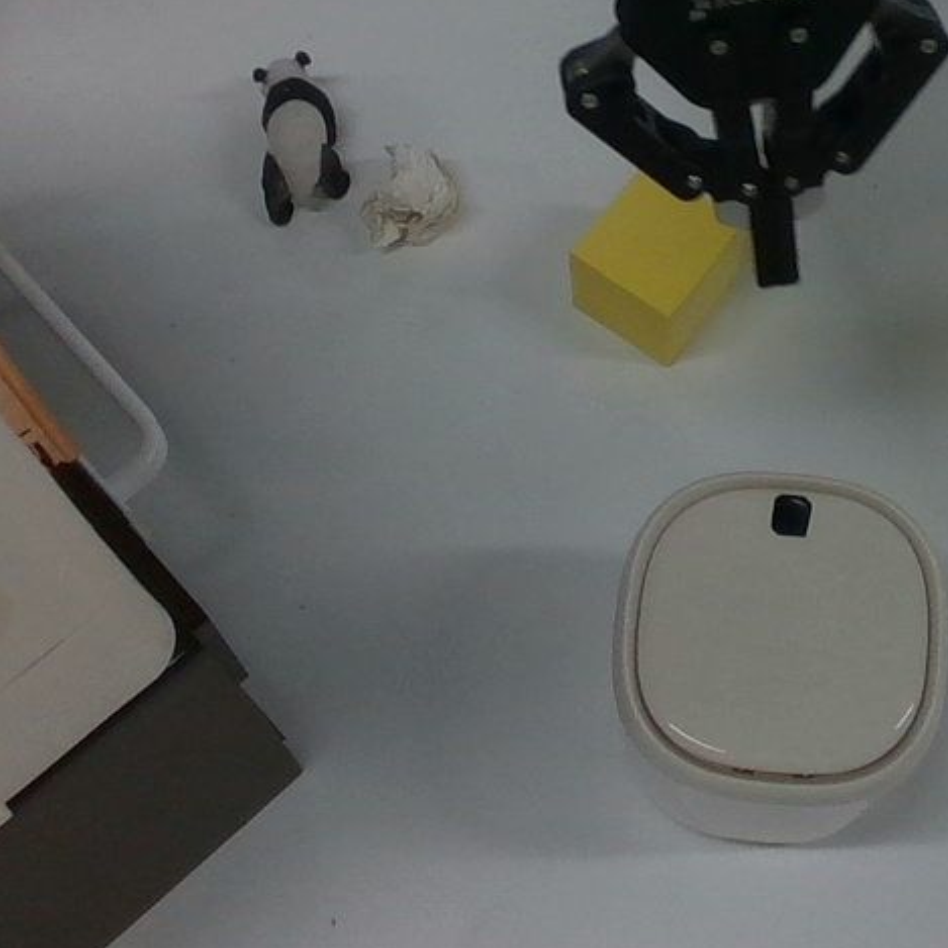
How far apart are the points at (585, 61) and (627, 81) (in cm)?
1.5
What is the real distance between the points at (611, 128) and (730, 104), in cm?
3.9
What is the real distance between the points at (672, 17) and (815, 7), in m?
0.045
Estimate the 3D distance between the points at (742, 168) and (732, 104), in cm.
2.9
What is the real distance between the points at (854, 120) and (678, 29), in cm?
6.8
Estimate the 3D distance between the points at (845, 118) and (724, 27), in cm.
6.8
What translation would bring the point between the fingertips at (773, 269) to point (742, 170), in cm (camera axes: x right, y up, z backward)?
-1.2, 3.1, 4.2
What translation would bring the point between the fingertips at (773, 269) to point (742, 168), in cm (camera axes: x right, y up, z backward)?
-1.2, 3.2, 4.2
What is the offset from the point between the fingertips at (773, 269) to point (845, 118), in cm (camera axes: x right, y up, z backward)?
2.4, 5.0, 2.6
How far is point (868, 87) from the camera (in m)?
0.587
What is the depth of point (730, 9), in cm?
55.7
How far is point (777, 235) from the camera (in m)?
0.612
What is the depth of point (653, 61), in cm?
56.5
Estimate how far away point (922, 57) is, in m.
0.575
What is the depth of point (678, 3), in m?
0.553
